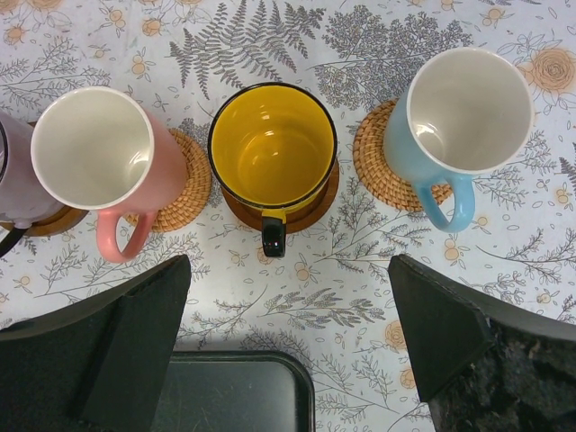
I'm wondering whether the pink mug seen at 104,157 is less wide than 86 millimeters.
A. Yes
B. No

B

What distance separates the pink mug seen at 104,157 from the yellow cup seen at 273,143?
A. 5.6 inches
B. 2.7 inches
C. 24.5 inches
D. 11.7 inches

A

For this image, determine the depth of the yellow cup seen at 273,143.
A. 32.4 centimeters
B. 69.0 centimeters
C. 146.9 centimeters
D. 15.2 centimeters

A

